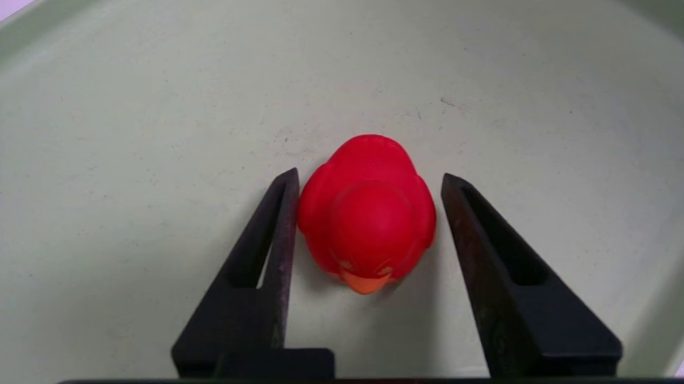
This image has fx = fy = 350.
How far back from the lens is the red toy duck @ (370, 213) (m)? Reply in plain English.
The depth is 0.100m.

Estimate the camera's range to pixel (388, 324). [m] Reply in plain English.
0.121m, roughly.

Can you tell how far pixel (358, 265) is from the camera (m)? Reply in plain English.
Somewhere near 0.102m.

Distance of pixel (241, 221) from the lens (m)? Reply in plain English.
Its depth is about 0.131m.

What's the distance from my viewpoint to pixel (145, 166) (m)? Reply in plain English.
It's about 0.137m away.

